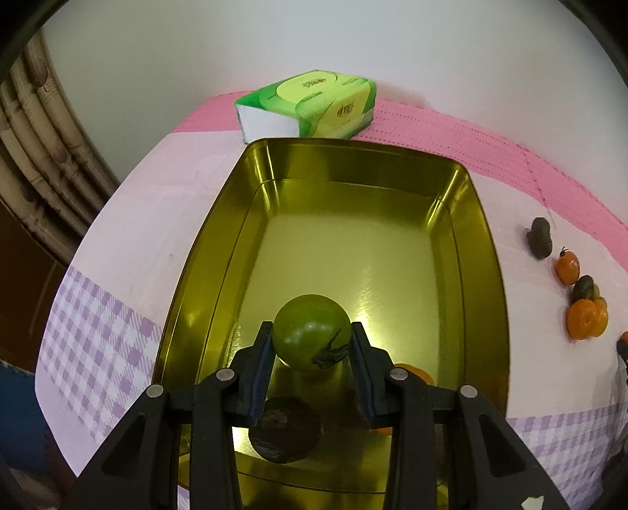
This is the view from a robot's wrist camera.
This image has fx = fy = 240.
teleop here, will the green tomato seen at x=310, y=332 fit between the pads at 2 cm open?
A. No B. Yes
A. No
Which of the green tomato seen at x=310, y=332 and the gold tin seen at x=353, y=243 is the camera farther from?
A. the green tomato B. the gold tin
B. the gold tin
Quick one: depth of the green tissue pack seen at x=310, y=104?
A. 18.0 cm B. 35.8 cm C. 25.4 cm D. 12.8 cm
A. 18.0 cm
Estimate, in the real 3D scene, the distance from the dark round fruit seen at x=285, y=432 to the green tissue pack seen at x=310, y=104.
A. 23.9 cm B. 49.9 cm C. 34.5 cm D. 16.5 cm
A. 23.9 cm
